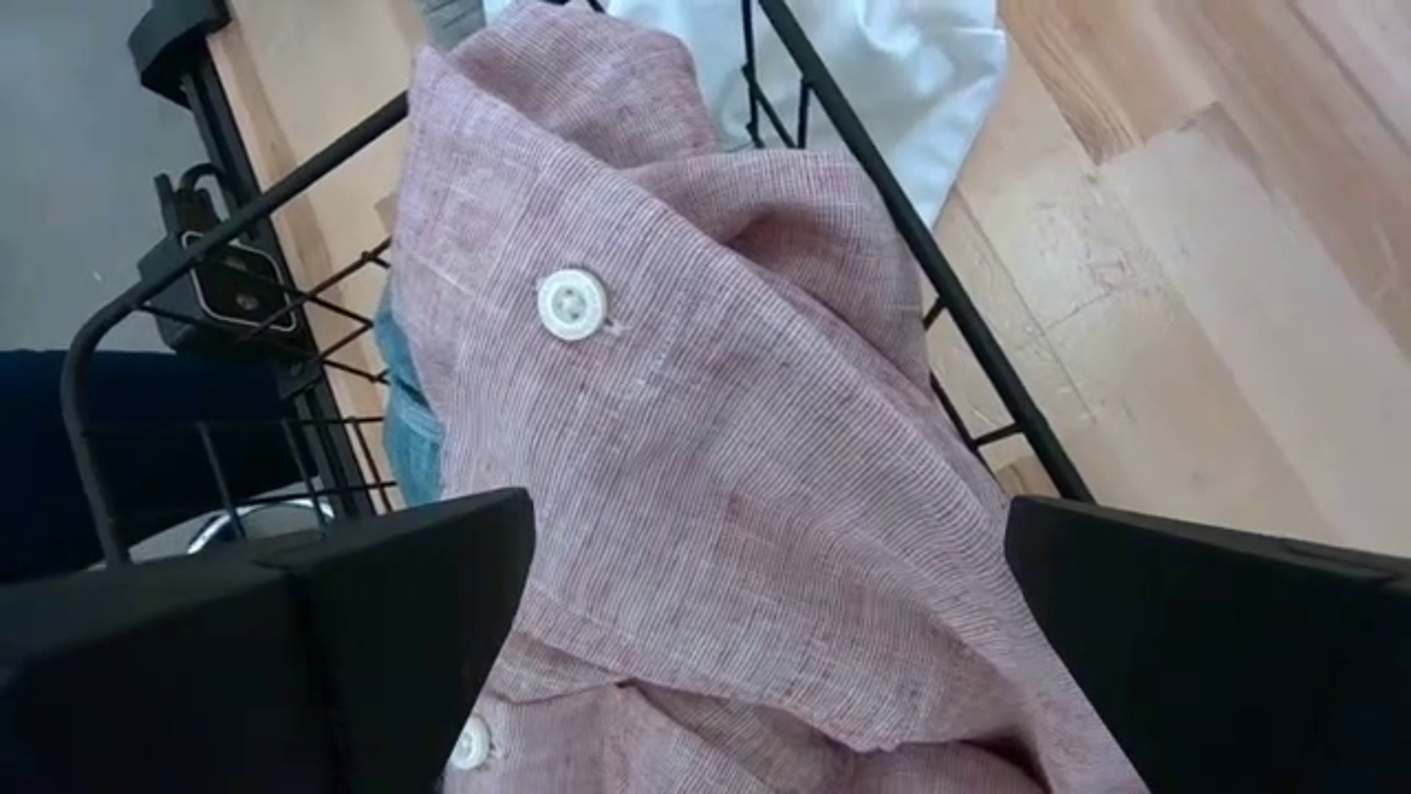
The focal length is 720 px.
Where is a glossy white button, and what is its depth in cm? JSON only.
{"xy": [569, 290], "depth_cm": 13.2}
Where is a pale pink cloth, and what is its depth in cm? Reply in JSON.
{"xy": [777, 640], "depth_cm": 14.8}
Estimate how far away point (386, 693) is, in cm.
7.4
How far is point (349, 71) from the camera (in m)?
0.35
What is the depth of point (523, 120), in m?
0.14
